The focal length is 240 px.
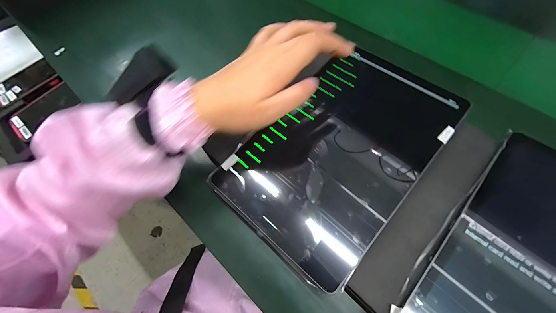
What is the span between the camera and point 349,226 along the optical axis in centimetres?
23.0

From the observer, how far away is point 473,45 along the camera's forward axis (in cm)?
78.3

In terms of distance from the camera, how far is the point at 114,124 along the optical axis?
229 millimetres

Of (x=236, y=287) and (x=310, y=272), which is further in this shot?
(x=236, y=287)

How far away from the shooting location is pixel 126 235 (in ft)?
3.256

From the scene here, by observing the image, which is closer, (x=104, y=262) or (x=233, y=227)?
(x=233, y=227)

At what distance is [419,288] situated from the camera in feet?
0.673

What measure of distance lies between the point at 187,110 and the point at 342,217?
173 mm

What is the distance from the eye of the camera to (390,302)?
206 mm

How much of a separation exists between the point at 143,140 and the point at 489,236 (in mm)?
320

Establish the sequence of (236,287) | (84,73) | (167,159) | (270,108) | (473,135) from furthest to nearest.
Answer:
(84,73) → (236,287) → (473,135) → (167,159) → (270,108)

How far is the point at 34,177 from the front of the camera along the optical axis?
22.2 cm

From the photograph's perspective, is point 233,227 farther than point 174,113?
Yes

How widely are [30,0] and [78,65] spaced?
45.1 cm

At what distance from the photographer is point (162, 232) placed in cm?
103.0

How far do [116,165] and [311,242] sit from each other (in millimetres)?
192

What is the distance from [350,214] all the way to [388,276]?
61mm

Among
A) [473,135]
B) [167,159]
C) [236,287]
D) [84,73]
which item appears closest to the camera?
[167,159]

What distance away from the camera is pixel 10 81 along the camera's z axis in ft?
1.524

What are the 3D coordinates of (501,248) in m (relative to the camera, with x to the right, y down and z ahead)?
(0.193, 0.080, 0.211)

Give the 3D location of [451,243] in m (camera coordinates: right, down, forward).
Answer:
(0.154, 0.077, 0.217)

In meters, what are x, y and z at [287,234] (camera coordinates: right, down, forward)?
(0.009, 0.074, 0.231)

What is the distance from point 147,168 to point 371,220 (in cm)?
21.2
